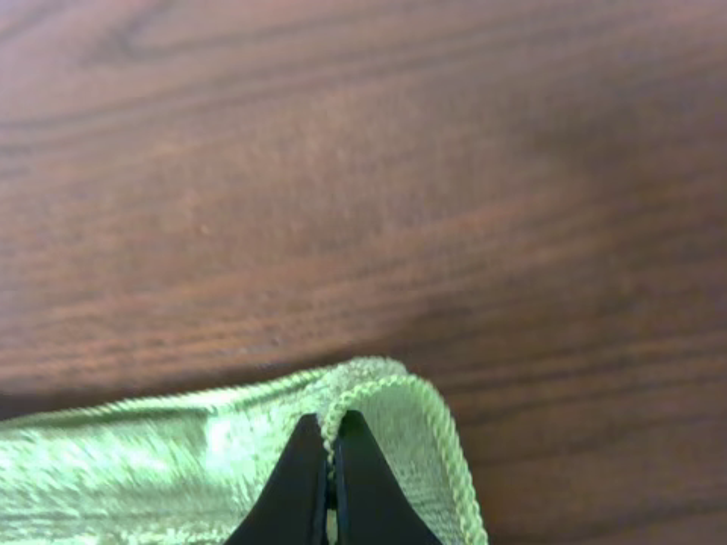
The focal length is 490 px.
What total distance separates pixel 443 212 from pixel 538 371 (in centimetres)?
5.2

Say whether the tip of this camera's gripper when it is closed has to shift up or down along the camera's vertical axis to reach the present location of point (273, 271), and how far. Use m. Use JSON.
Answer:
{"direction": "up", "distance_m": 0.035}

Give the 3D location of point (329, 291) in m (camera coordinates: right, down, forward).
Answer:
(-0.010, 0.006, 0.145)

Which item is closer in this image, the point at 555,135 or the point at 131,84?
the point at 555,135

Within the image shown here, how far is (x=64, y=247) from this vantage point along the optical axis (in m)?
0.168

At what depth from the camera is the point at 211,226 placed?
0.161 metres

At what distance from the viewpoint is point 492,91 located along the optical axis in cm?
16.2

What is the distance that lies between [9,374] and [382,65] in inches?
6.48

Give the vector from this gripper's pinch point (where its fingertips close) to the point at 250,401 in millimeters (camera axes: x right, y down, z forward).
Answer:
(-23, 1, 39)

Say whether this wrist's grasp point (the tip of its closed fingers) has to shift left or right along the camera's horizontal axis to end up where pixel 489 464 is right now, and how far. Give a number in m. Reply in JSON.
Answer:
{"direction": "right", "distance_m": 0.039}

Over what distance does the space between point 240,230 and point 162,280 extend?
1.19 inches

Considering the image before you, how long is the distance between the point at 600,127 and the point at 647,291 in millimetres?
52

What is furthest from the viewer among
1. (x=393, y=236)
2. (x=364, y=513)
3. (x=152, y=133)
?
(x=152, y=133)

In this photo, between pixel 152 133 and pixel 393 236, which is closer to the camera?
pixel 393 236

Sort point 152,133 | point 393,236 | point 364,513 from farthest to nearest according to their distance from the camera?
1. point 152,133
2. point 393,236
3. point 364,513

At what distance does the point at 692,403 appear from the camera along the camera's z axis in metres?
0.120

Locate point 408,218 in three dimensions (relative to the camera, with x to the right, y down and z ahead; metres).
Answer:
(0.013, -0.016, 0.150)

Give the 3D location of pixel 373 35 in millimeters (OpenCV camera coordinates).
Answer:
(3, -87, 180)

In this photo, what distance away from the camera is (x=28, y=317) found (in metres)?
0.160

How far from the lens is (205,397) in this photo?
137 millimetres

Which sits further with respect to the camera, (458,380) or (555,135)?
(555,135)

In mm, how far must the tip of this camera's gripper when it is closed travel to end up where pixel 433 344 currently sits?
51

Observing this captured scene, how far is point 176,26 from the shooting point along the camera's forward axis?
201 mm

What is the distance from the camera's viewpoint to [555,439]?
0.122 metres

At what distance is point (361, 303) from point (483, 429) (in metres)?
0.046

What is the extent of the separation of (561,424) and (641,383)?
0.022 metres

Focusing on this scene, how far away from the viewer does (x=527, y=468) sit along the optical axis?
4.74 inches
